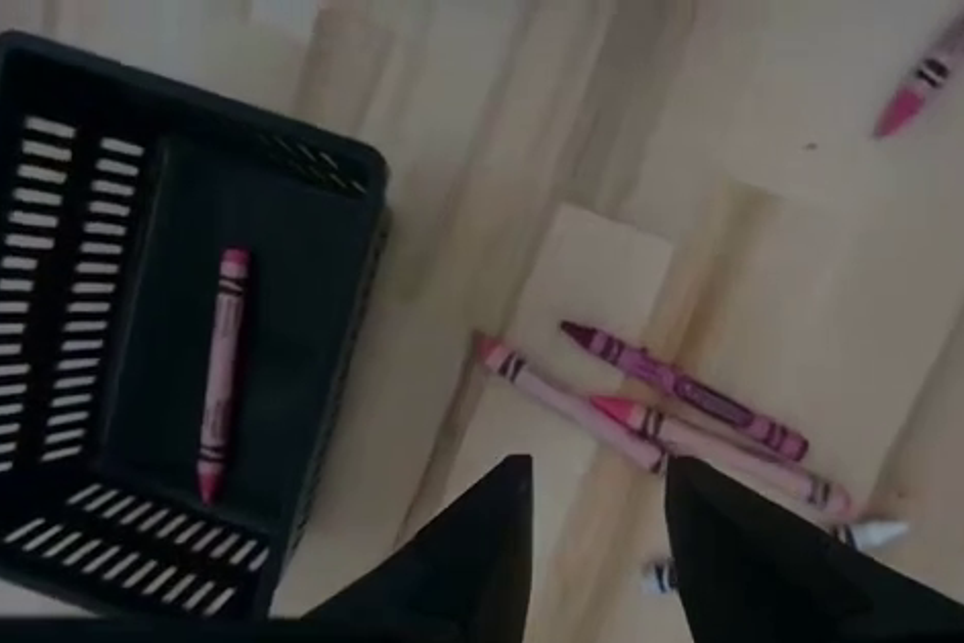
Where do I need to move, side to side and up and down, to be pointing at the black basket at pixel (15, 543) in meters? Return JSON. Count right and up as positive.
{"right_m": -0.180, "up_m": -0.065}
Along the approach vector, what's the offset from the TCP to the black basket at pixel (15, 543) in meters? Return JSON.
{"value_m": 0.079}
